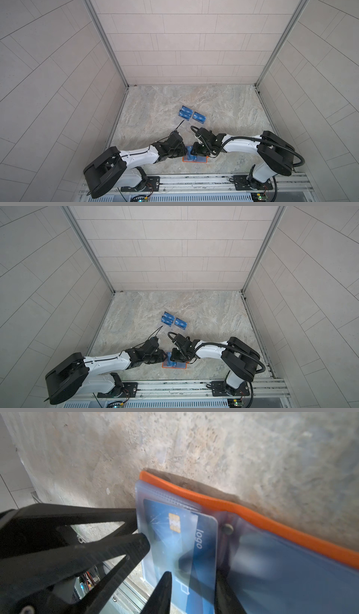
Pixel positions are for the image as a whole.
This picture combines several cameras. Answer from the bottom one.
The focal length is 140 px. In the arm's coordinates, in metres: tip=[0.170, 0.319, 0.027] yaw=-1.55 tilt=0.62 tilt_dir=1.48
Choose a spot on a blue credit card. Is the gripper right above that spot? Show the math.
Blue credit card: pixel (183, 538)
Where the gripper would land: (190, 577)
Gap right in the picture ≈ -0.007 m
Gap up in the picture ≈ 0.027 m
Picture right, in the arm's axes = (cos(yaw), sin(yaw)) = (cos(-1.55), sin(-1.55)) = (0.021, -1.000)
Picture up, in the arm's axes = (-sin(yaw), cos(yaw)) = (1.000, 0.021)
Move = gap right × picture right + gap up × picture up = -0.007 × (0.021, -1.000) + 0.027 × (1.000, 0.021) = (0.027, 0.008) m
New position = tip + move = (0.170, 0.319) + (0.027, 0.008) = (0.197, 0.327) m
Length of the move = √(0.027² + 0.008²) = 0.028 m
Lined up (within 0.02 m)? 0.028 ≥ 0.02, so no
